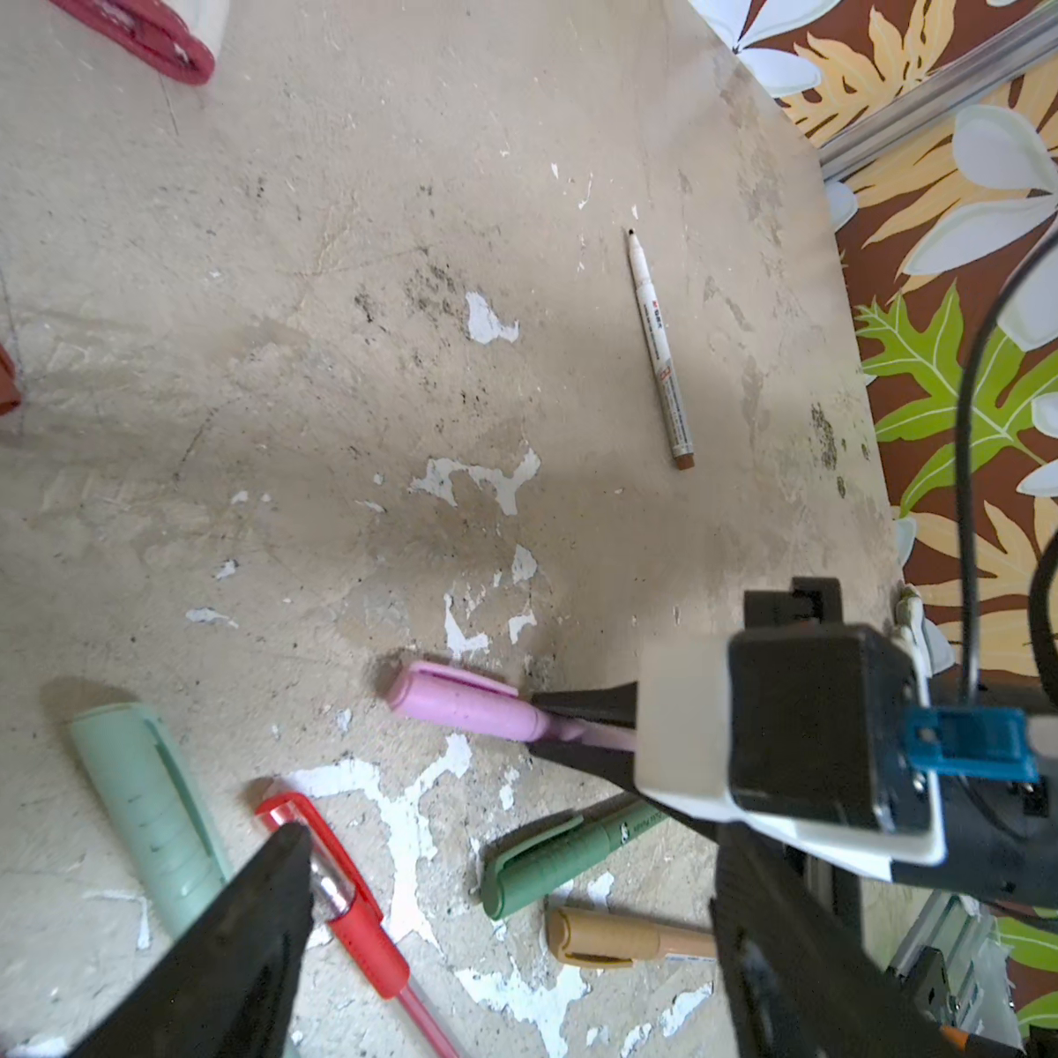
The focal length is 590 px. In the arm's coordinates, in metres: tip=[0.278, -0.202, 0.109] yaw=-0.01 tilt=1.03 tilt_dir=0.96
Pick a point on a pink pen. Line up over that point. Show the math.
Pink pen: at (479, 707)
Where the gripper would land: (274, 805)
Gap right in the picture ≈ 0.060 m
Gap up in the picture ≈ 0.025 m
Picture right, in the arm's axes = (cos(yaw), sin(yaw)) = (cos(-0.01), sin(-0.01)) = (1.000, -0.010)
Picture up, in the arm's axes = (-sin(yaw), cos(yaw)) = (0.010, 1.000)
Move = gap right × picture right + gap up × picture up = 0.060 × (1.000, -0.010) + 0.025 × (0.010, 1.000) = (0.060, 0.024) m
Target = tip + move = (0.278, -0.202) + (0.060, 0.024) = (0.338, -0.178) m
Length of the move = √(0.060² + 0.024²) = 0.065 m
Lined up already (within 0.02 m)? 0.065 ≥ 0.02, so no
